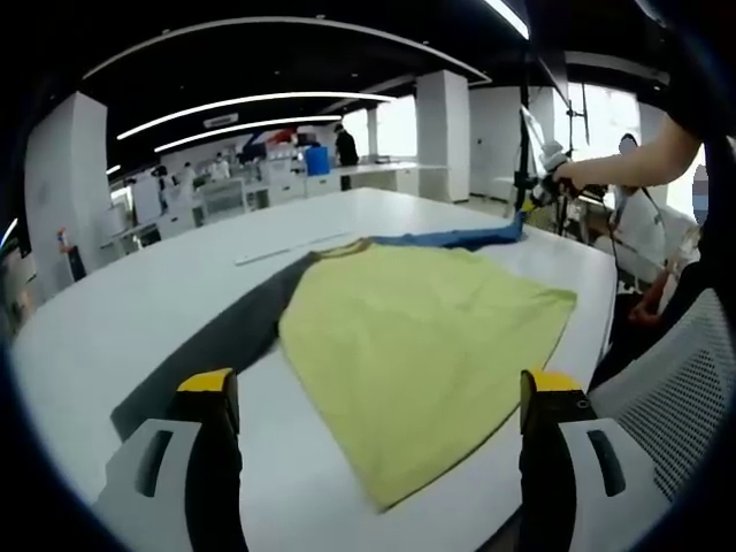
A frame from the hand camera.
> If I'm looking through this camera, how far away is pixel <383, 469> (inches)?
5 in
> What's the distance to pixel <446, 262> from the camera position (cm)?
42 cm
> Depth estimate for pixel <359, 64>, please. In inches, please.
122 in
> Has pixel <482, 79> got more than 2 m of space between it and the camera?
Yes
